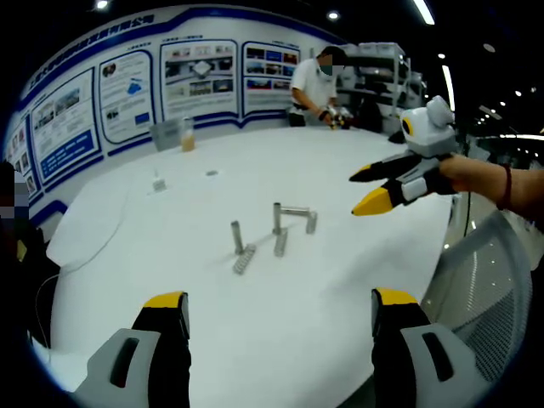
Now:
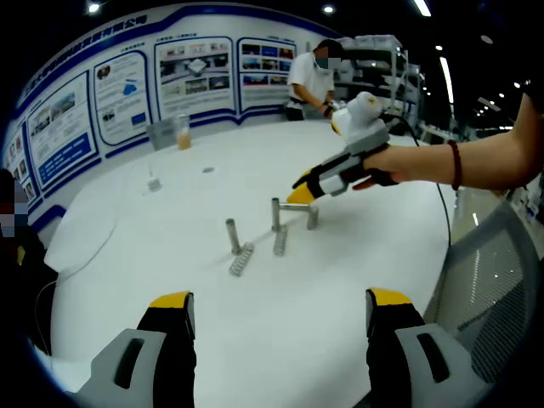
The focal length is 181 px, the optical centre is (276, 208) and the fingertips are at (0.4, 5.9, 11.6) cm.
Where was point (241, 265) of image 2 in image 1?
[244, 265]
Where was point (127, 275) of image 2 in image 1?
[131, 272]
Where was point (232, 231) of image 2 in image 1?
[236, 232]
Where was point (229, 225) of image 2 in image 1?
[234, 227]
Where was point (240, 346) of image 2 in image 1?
[241, 340]
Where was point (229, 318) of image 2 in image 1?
[231, 313]
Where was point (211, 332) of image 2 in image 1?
[213, 329]
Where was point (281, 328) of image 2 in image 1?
[280, 323]
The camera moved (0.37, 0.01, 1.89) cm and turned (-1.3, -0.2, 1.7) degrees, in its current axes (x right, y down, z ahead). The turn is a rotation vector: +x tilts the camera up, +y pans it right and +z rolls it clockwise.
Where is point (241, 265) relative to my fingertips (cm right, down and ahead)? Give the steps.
Same point in image 1: (244, 265)
Lens distortion: small
Corrected for the turn = (244, 265) rotated by (1.3, 0.2, -1.7) degrees = (247, 261)
Disparity in x = 247 − 241 = 6 px, too small to triangulate
Estimated depth ≈ 23.4 cm
Right of the camera ≈ -4.8 cm
Down from the camera ≈ 7.8 cm
From the fingertips = (right, down, depth) − fingertips = (-4.8, 7.8, 23.4) − (0.4, 5.9, 11.6) = (-5.2, 1.9, 11.8) cm
If I closed now, would that point be between the fingertips? no
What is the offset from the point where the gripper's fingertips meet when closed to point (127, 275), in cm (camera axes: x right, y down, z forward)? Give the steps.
Same point in image 1: (131, 272)
Lens distortion: too large to triangulate
Estimated depth ≈ 20.2 cm
Right of the camera ≈ -24.0 cm
Down from the camera ≈ 10.9 cm
From the fingertips = (right, down, depth) − fingertips = (-24.0, 10.9, 20.2) − (0.4, 5.9, 11.6) = (-24.4, 5.0, 8.6) cm
If I closed now, would that point be between the fingertips? no
